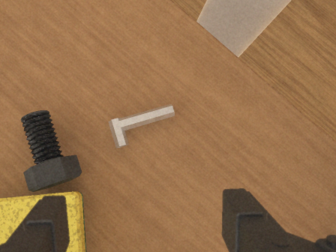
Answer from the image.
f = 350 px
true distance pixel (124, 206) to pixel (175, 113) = 77mm
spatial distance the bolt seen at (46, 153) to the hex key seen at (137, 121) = 66mm
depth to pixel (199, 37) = 276mm
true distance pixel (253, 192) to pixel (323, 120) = 647mm
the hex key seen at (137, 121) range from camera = 249mm
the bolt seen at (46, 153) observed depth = 222mm
